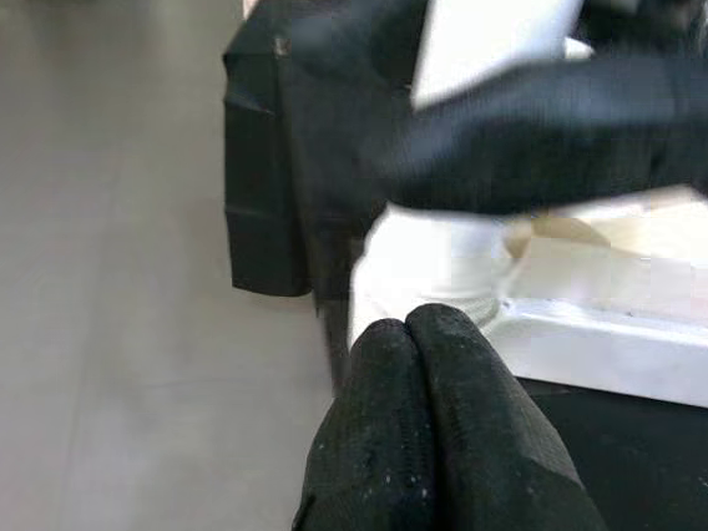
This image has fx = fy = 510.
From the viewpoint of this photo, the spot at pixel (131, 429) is 86 centimeters away.
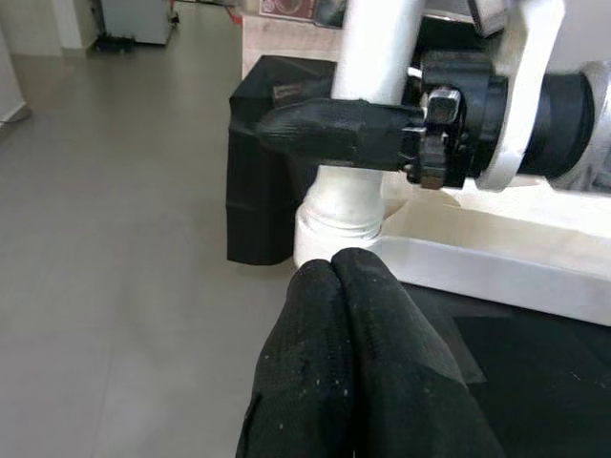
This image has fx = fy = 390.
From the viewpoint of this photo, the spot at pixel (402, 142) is 14 centimeters away.
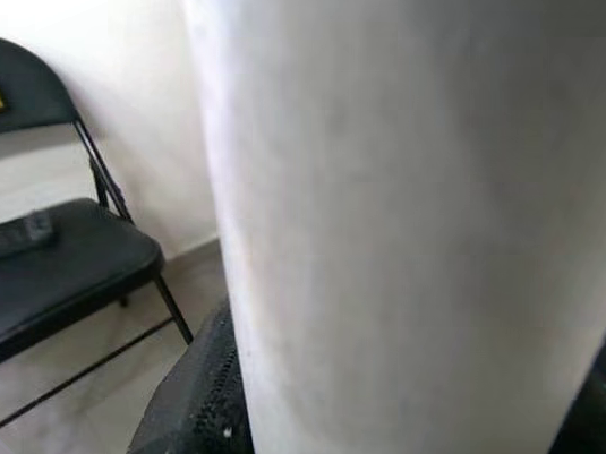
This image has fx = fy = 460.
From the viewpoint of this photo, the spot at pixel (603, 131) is 5 centimeters away.
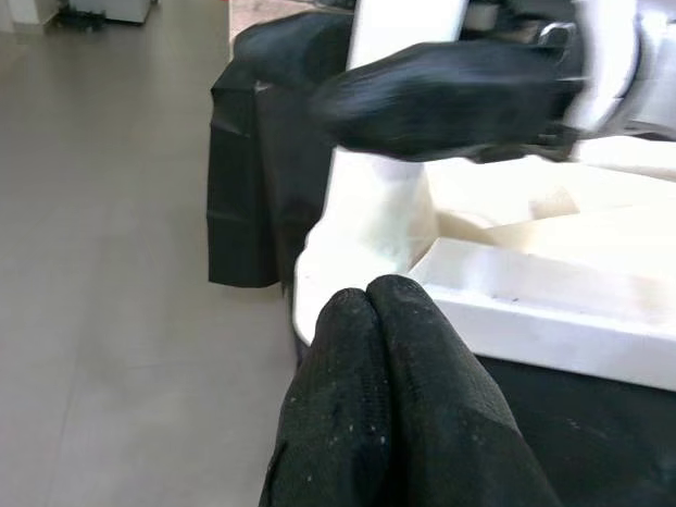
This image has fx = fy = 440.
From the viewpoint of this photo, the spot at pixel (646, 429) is 21 centimeters away.
